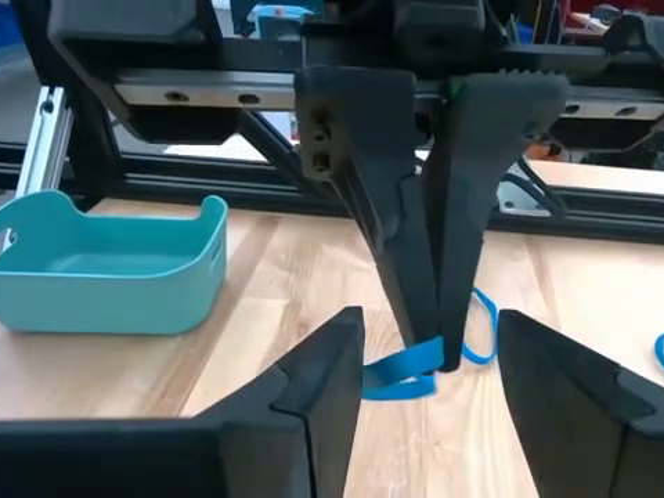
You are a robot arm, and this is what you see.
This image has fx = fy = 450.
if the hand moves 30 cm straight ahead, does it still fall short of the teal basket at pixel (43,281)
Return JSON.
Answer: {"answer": false}
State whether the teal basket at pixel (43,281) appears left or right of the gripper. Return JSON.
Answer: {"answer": "left"}
